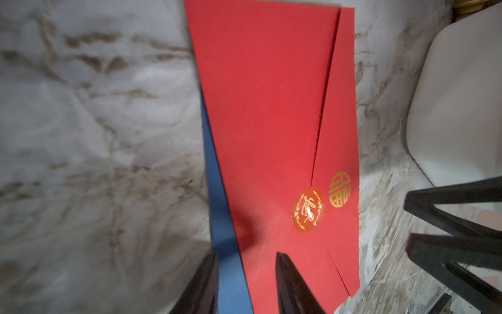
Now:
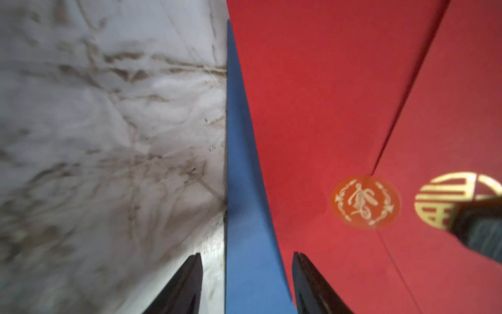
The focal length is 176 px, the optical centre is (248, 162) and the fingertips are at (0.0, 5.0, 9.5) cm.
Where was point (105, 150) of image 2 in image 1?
[74, 163]
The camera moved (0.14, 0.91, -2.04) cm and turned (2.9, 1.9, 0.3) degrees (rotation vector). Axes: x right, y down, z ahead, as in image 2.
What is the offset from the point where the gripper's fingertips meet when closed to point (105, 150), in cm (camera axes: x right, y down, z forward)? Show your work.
Same point in image 1: (74, 163)
Lens distortion: small
Corrected for the turn = (74, 163) rotated by (-2.9, -1.9, -0.3) degrees = (62, 173)
Disparity in x = 62 − 105 = -43 px
Pixels from centre = 62 − 248 = -186 px
Depth = (focal length × move right − pixels from centre × move ahead) ÷ disparity = (176 × 0.14 − (-186) × (-2.04)) ÷ (-43) = (24.64 − 379.44) ÷ (-43) = -354.8 ÷ (-43) = 8.3 cm
Right of the camera = (x − centre x) × depth ÷ focal length = (105 − 248) × 8.3 ÷ 176 = -6.7 cm
Down from the camera = (y − centre y) × depth ÷ focal length = (150 − 162) × 8.3 ÷ 176 = -0.6 cm
From the fingertips = (right, down, depth) − fingertips = (-6.7, -0.6, 8.3) − (0.0, 5.0, 9.5) = (-6.7, -5.6, -1.2) cm
Would closing now pinch that exact spot? no
